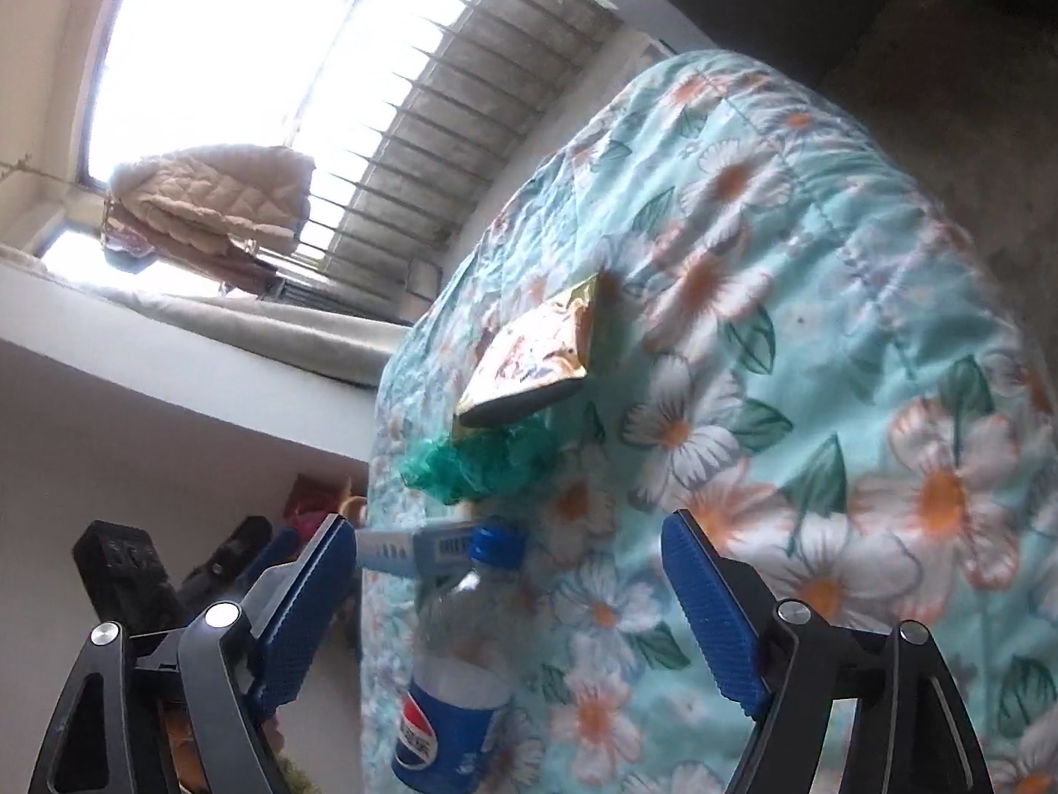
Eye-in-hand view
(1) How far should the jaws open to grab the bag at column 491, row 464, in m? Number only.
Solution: 0.045
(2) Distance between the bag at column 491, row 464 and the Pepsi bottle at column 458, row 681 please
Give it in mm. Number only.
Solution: 135
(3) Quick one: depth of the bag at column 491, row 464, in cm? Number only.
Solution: 28.0
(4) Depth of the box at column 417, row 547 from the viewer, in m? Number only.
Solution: 0.264
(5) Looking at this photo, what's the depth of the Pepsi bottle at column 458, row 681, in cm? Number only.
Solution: 23.3
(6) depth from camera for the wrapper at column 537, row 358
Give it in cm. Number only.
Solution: 26.5
